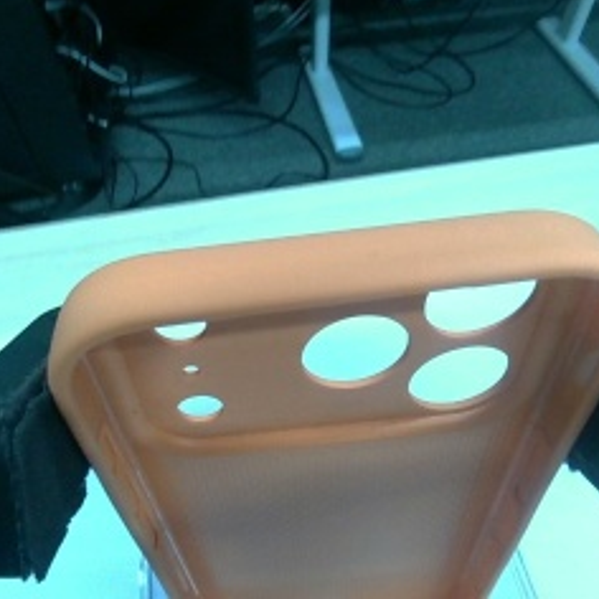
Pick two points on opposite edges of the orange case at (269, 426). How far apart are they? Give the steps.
Real span ≈ 6.9 cm
Endpoints: (81, 446), (596, 394)
Span in pixels = √((596 - 81)² + (446 - 394)²) = 518 px
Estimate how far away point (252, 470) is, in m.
0.09
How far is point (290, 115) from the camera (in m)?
1.46
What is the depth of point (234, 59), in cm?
127.3
